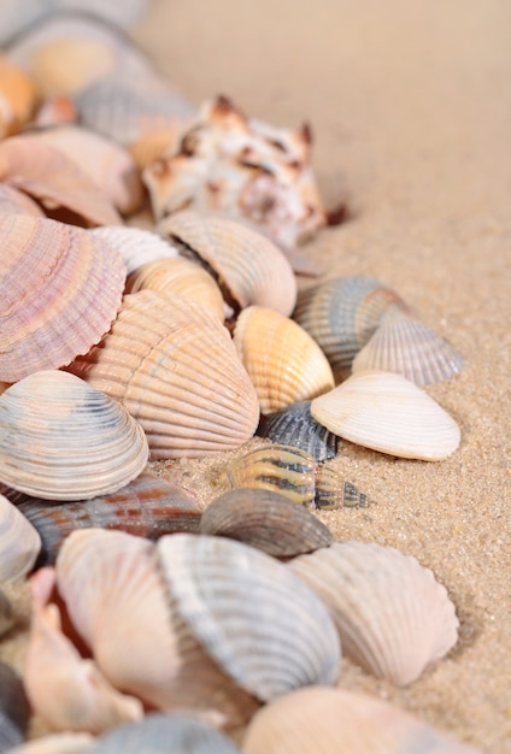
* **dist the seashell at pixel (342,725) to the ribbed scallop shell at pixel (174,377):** 0.076 meters
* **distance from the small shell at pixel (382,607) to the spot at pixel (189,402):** 0.055 meters
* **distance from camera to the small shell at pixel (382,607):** 0.169 meters
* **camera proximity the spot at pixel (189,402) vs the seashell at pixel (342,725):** The seashell at pixel (342,725)
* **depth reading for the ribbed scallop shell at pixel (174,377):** 0.203 meters
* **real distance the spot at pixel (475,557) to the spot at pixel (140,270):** 0.091 meters
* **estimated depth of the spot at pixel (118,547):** 0.165 meters
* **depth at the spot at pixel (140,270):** 0.232 meters
